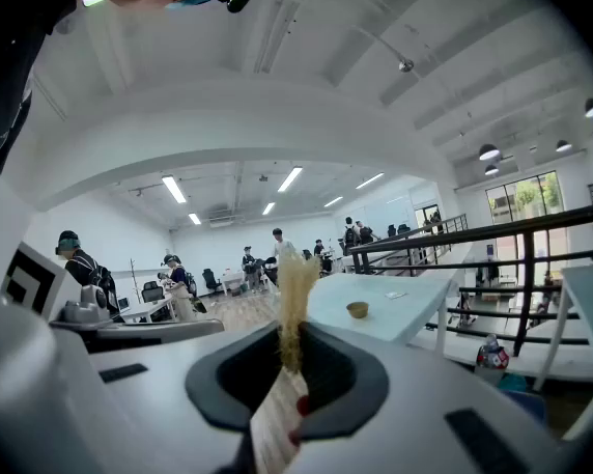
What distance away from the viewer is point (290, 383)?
1065 millimetres

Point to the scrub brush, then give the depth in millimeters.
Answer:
(293, 293), 102 millimeters

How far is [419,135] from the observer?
3.309 m

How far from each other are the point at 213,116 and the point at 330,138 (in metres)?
1.334

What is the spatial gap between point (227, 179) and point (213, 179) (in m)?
0.382

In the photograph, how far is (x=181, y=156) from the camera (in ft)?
3.604

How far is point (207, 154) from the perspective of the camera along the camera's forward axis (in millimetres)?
1209

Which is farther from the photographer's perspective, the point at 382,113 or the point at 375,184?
the point at 375,184

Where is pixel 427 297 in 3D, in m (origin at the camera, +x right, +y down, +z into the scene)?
(0.688, 0.304, 0.645)

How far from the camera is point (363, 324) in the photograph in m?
0.615

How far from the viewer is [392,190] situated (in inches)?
195.59

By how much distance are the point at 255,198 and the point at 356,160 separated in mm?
4026

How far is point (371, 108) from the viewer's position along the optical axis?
2.410 metres

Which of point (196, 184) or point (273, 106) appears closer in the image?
point (273, 106)

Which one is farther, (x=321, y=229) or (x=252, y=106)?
(x=321, y=229)

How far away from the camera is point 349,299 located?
0.940m

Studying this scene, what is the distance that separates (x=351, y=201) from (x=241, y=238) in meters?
4.471

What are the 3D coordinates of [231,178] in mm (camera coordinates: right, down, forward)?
(-1661, -1516, 3760)
